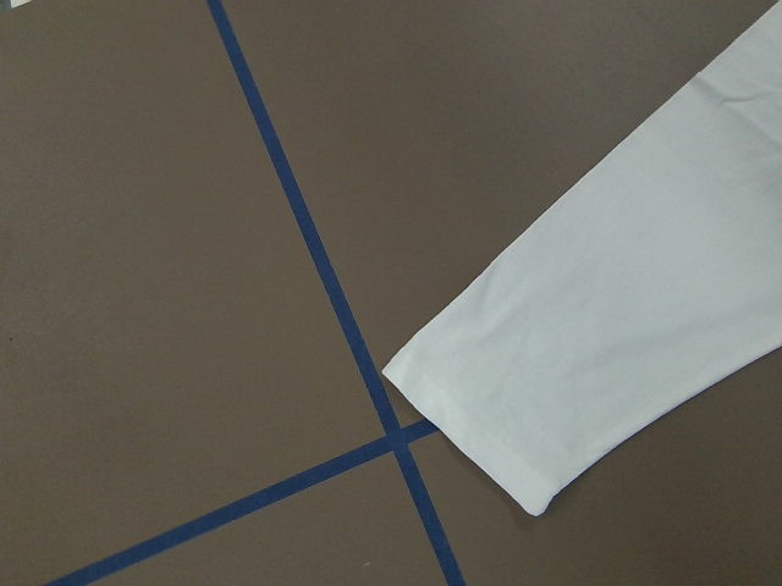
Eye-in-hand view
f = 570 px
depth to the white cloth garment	37 centimeters
